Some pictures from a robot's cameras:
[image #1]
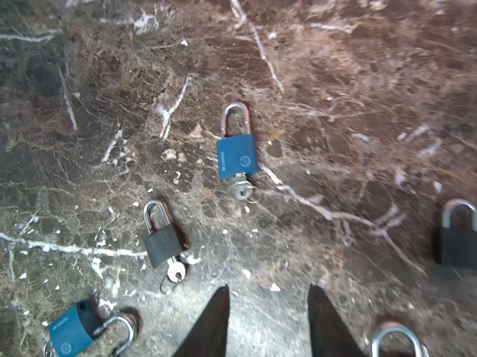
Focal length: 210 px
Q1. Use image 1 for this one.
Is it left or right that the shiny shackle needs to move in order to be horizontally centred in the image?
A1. right

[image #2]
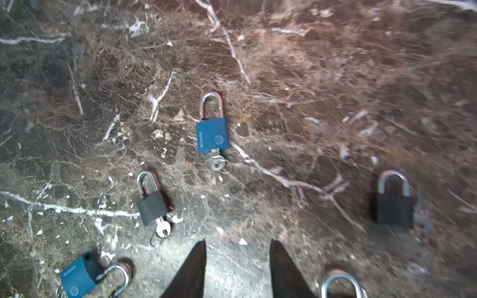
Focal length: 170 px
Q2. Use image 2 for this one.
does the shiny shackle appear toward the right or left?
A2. left

